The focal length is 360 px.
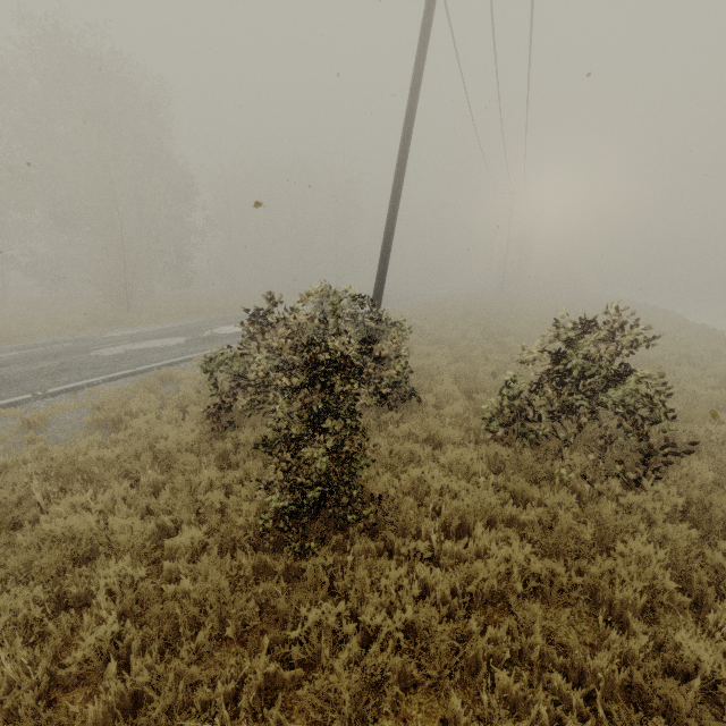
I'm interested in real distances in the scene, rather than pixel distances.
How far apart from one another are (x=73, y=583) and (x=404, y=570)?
3.68 meters

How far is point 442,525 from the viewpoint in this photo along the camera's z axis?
514 cm

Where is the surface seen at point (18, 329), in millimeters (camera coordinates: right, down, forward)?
(-15560, -1512, 16406)

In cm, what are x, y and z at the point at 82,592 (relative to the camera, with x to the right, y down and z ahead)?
(-310, 253, 400)

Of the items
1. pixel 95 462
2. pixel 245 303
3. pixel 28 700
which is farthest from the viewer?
pixel 245 303

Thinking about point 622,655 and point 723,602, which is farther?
point 723,602

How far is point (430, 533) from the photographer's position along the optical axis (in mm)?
4629

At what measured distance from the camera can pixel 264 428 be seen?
22.8 feet

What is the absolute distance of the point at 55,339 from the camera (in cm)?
1543

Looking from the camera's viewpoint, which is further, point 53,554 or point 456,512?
point 456,512

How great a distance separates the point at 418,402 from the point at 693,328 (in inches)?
876

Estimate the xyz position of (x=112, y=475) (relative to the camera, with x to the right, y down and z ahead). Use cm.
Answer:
(-412, 186, 598)

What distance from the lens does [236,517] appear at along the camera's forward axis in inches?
185

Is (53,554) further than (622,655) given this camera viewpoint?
Yes

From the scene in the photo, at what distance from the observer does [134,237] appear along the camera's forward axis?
23750 millimetres

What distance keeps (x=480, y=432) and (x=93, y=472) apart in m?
6.94

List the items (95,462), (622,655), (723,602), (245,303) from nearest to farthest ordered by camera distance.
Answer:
1. (622,655)
2. (723,602)
3. (95,462)
4. (245,303)

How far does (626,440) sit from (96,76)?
32.3 metres

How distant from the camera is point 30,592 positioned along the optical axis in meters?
3.54

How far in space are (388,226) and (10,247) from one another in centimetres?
3355
